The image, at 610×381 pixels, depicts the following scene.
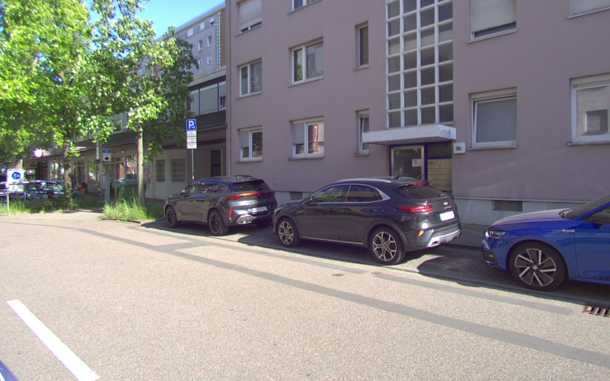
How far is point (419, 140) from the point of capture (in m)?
10.9

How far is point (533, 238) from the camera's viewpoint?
17.7ft

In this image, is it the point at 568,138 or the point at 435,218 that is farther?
the point at 568,138

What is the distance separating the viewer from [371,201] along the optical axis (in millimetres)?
7297

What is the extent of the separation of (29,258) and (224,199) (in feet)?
14.3

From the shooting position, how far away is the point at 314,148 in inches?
668

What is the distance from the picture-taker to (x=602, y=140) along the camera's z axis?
8.43 m

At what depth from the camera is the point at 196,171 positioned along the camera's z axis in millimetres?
26769

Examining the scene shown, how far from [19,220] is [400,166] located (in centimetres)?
1582

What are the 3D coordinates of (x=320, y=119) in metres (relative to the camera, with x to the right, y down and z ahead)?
(0.55, -2.50, 14.05)

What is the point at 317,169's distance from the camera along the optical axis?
13924 millimetres

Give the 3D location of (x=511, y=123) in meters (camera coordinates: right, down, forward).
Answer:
(5.22, -1.65, 9.86)

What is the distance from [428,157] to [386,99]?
2.20 metres

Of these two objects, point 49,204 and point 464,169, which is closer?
point 464,169

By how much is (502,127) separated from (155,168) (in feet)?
76.3

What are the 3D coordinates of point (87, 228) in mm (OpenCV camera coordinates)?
(-7261, 1227, 13206)

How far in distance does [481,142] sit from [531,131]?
128 cm

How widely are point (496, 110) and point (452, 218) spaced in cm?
456

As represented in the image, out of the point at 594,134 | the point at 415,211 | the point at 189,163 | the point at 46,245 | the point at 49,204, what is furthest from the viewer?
the point at 189,163

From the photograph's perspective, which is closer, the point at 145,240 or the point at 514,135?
the point at 514,135

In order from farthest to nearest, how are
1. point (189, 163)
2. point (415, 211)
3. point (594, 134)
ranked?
point (189, 163)
point (594, 134)
point (415, 211)

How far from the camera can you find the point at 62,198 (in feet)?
67.0

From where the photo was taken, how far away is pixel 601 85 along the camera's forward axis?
8488 millimetres
